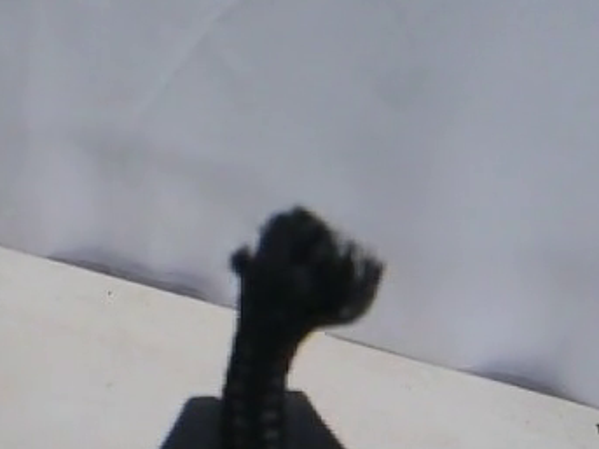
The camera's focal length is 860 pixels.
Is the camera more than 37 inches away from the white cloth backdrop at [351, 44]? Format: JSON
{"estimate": false}
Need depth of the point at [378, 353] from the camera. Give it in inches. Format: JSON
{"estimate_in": 22.2}
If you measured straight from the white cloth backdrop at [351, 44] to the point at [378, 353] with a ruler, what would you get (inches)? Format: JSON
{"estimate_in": 9.1}
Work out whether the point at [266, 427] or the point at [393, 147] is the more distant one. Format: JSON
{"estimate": "point at [393, 147]"}
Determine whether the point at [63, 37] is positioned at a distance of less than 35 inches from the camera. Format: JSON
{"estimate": true}
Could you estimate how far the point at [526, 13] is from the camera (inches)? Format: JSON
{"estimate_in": 14.9}
